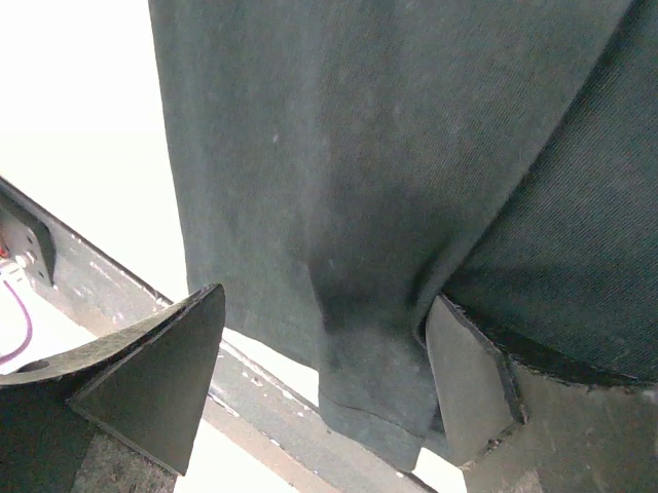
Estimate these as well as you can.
The scene depth at the point at <232, 444> is 13.1 inches.
The scene depth at the point at <271, 121> is 5.4 inches.
The scene depth at the point at <152, 237> is 9.1 inches.
